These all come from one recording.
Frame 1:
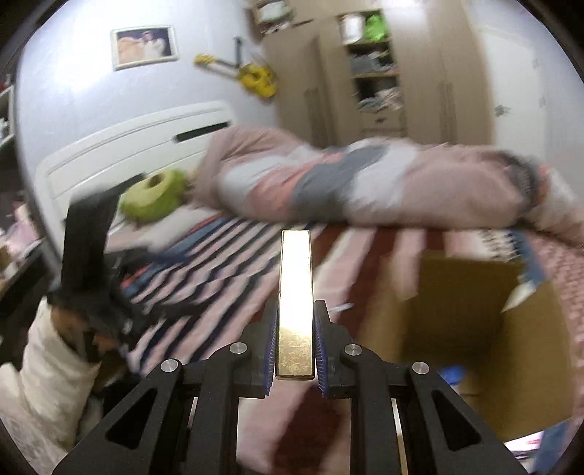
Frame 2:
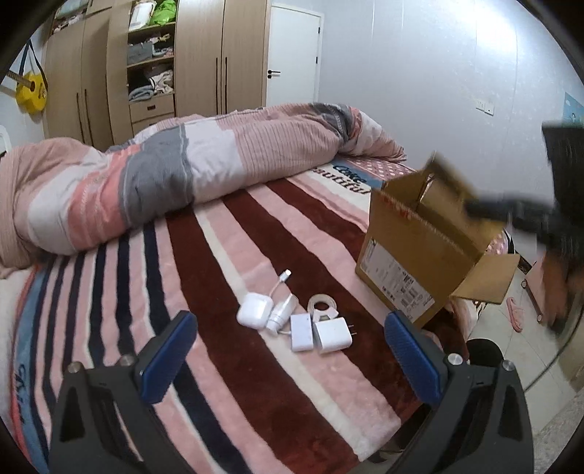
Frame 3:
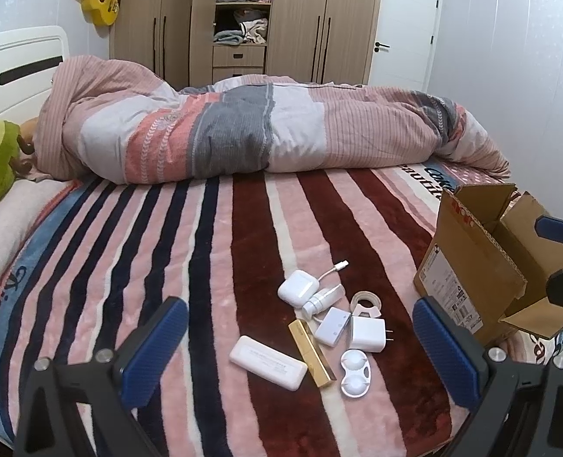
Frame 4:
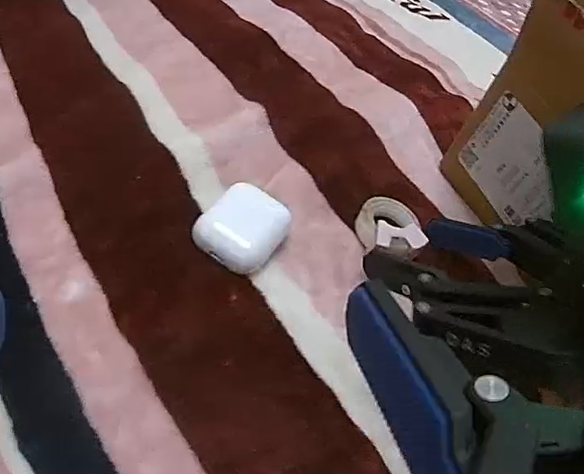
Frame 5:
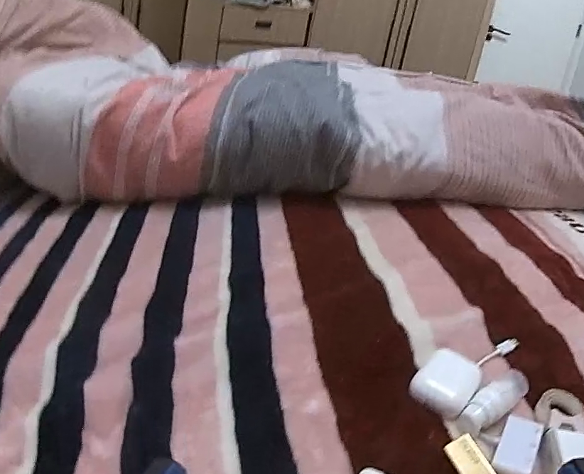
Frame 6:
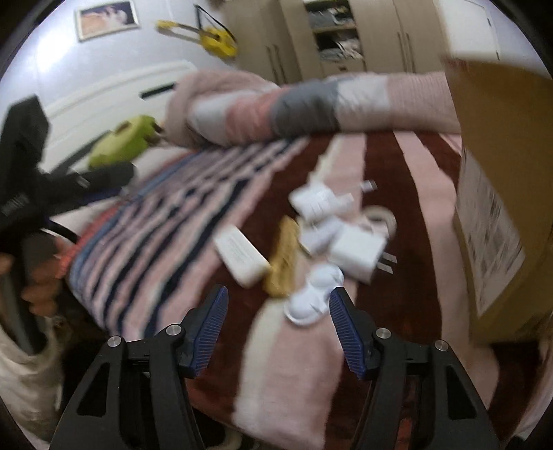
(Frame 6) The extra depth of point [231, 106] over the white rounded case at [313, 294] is 400 millimetres.
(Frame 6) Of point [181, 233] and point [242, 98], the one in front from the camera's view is point [181, 233].
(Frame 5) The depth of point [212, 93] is 568 millimetres.
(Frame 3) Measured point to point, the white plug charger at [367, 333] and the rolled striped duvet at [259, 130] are 470 millimetres apart.
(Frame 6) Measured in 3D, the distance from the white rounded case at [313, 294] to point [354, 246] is 54 millimetres.
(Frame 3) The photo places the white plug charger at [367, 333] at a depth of 288 millimetres.
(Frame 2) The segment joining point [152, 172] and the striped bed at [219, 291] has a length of 333 millimetres.
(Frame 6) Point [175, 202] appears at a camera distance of 407 millimetres.
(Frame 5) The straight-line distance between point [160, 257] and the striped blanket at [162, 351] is 150 millimetres.
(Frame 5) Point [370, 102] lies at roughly 605 millimetres from the camera.
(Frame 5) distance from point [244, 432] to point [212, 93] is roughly 458 millimetres
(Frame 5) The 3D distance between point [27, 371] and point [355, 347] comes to 255 millimetres.
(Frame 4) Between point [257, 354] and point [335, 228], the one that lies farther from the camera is point [335, 228].
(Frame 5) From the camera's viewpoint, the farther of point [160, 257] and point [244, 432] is point [160, 257].
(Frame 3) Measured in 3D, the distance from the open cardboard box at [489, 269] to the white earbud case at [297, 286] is 240 millimetres.
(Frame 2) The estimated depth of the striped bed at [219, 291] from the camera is 330 millimetres.
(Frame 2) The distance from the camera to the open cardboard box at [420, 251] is 226 millimetres.
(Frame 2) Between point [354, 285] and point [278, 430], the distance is 251 millimetres.
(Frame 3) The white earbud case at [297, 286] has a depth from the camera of 353 millimetres.
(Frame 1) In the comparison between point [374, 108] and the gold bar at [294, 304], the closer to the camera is the gold bar at [294, 304].
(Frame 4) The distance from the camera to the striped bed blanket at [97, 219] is 254 millimetres.
